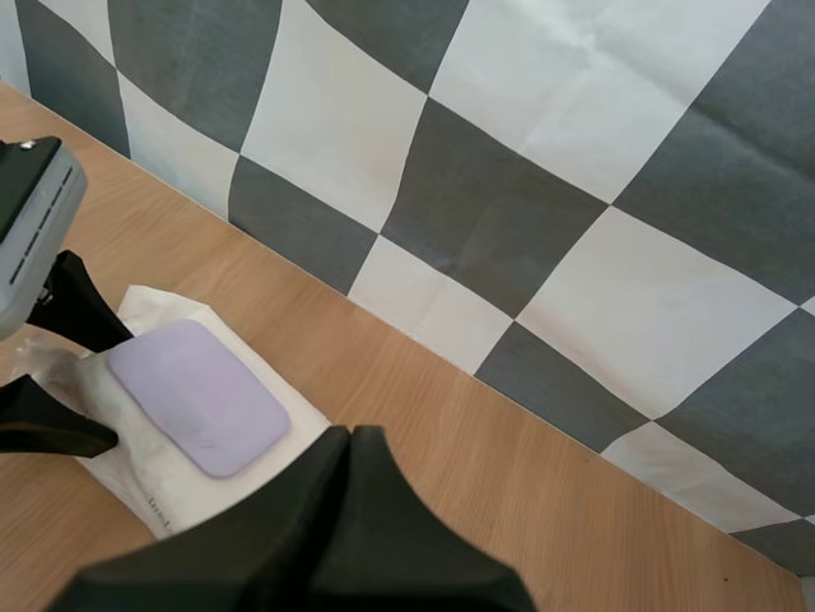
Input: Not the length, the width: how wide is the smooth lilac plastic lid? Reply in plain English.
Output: The true width of the smooth lilac plastic lid is 6.9 cm.
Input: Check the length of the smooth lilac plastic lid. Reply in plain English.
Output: End to end, the smooth lilac plastic lid spans about 11.2 cm.
